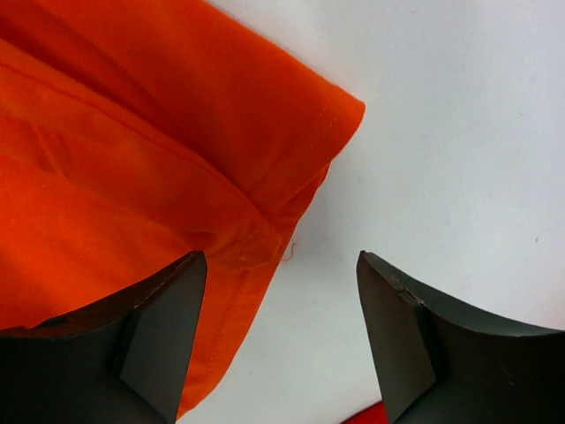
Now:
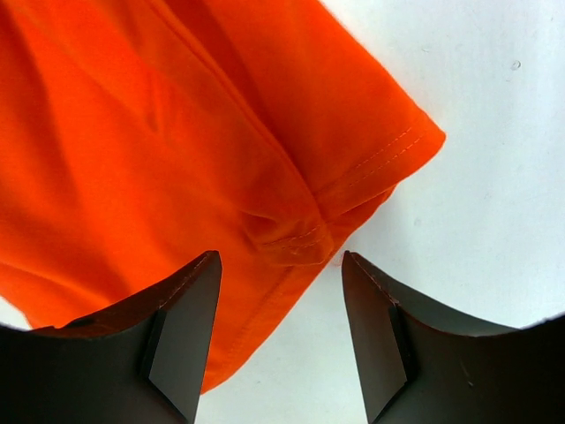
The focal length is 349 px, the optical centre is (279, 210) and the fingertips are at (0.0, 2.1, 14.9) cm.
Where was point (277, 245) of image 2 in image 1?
[223, 254]
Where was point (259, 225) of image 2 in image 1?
[198, 240]
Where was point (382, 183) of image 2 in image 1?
[313, 167]
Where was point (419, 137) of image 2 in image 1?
[337, 113]
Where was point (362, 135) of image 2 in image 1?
[279, 125]
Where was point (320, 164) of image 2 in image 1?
[245, 164]
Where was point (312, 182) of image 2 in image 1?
[241, 183]
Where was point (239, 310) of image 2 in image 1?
[208, 320]
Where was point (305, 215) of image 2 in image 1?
[241, 218]
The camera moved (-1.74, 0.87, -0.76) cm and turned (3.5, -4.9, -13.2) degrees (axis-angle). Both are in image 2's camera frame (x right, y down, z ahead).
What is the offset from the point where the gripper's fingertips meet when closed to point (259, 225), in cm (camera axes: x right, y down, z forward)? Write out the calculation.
Match in image 1: (198, 240)
Lens distortion: small
Corrected for the turn = (198, 240) rotated by (-3.5, 4.9, 13.2) degrees = (221, 245)
Disparity in x = 221 − 259 = -38 px
Pixels from centre = 221 − 279 = -58 px
Depth = (focal length × move right − pixels from centre × move ahead) / disparity = (349 × (-1.74) − (-58) × (-0.76)) / (-38) = (-607.26 − 44.08) / (-38) = -651.34 / (-38) = 17.1 cm
Right of the camera = (x − centre x) × depth / focal length = (259 − 279) × 17.1 / 349 = -1.0 cm
Down from the camera = (y − centre y) × depth / focal length = (225 − 210) × 17.1 / 349 = 0.7 cm
Offset = (right, down, depth) − fingertips = (-1.0, 0.7, 17.1) − (0.0, 2.1, 14.9) = (-1.0, -1.4, 2.2) cm
Would the fingertips close on that exact spot? no
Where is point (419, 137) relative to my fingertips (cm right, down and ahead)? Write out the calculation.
Match in image 1: (337, 113)
Lens distortion: small
Corrected for the turn = (337, 113) rotated by (-3.5, 4.9, 13.2) degrees = (385, 153)
Disparity in x = 385 − 419 = -34 px
Pixels from centre = 385 − 279 = 106 px
Depth = (focal length × move right − pixels from centre × move ahead) / disparity = (349 × (-1.74) − 106 × (-0.76)) / (-34) = (-607.26 − (-80.56)) / (-34) = -526.7 / (-34) = 15.5 cm
Right of the camera = (x − centre x) × depth / focal length = (419 − 279) × 15.5 / 349 = 6.2 cm
Down from the camera = (y − centre y) × depth / focal length = (137 − 210) × 15.5 / 349 = -3.2 cm
Offset = (right, down, depth) − fingertips = (6.2, -3.2, 15.5) − (0.0, 2.1, 14.9) = (6.2, -5.3, 0.6) cm
Would the fingertips close on that exact spot? no
